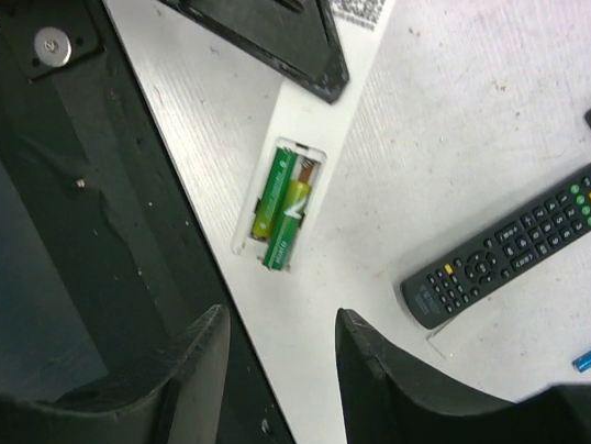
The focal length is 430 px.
Prompt: If a sensor reports each object's distance from the lens in meters, which reading would be higher, the green battery near x=285, y=159 or the long black plastic remote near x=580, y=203?
Options: the green battery | the long black plastic remote
Response: the long black plastic remote

Prompt: To put the long black plastic remote dead centre, is aiming the camera a bit more to the left the correct fix?
Options: yes | no
Response: no

Prompt: If the camera swivels sideways, in which direction, left or right, does the long black plastic remote get centred before it is lost?
Options: left | right
Response: right

Prompt: If a cord tied at the lens exactly reached the green battery near x=285, y=159, would it be too short for the long black plastic remote?
Options: yes | no
Response: yes

